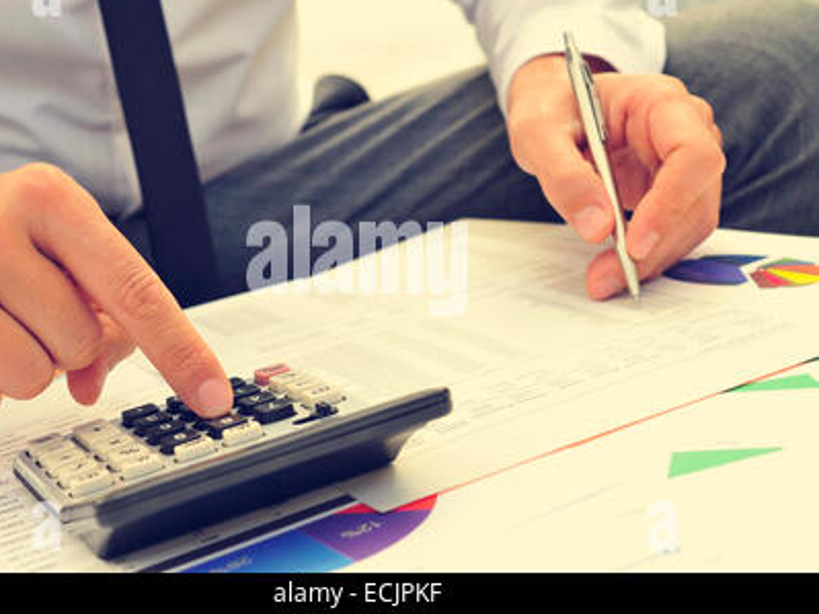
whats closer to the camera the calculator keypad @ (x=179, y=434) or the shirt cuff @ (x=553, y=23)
the calculator keypad
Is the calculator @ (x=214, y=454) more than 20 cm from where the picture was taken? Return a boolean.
true
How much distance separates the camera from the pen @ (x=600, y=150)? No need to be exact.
around 69 cm
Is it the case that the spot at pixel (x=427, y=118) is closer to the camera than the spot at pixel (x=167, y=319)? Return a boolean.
false
